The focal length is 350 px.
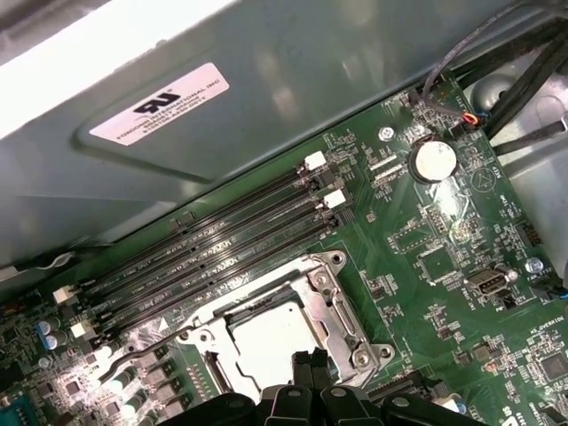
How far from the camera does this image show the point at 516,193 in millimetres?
191

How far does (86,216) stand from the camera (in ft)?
0.463

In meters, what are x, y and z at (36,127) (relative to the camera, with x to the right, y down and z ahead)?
(-0.044, -0.016, 0.063)

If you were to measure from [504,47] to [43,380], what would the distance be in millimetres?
320

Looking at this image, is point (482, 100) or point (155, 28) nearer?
point (155, 28)

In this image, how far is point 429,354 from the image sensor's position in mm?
183

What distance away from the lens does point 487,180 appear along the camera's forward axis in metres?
0.178

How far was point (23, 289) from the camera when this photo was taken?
19.8cm

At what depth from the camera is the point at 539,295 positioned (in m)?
0.175

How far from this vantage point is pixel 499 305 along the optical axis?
18.0cm

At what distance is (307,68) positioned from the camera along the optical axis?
99 mm

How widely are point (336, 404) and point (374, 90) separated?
0.133 meters

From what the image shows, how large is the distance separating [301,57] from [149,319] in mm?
164

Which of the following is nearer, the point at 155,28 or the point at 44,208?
the point at 155,28

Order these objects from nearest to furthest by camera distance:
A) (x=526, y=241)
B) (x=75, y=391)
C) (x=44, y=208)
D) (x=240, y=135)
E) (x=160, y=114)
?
(x=160, y=114) < (x=44, y=208) < (x=240, y=135) < (x=526, y=241) < (x=75, y=391)

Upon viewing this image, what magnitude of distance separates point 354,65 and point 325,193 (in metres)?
0.072

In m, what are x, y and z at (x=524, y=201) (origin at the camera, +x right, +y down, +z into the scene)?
(0.133, -0.009, 0.190)

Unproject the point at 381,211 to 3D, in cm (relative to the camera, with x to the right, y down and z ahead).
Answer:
(5.1, -0.3, 18.3)

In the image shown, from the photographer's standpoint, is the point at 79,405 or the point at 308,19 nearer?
the point at 308,19

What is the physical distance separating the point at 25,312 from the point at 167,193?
12.7 centimetres

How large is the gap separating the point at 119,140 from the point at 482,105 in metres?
0.189

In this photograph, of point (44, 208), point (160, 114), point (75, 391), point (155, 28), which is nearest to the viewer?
point (155, 28)

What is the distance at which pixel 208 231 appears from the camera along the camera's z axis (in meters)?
0.189
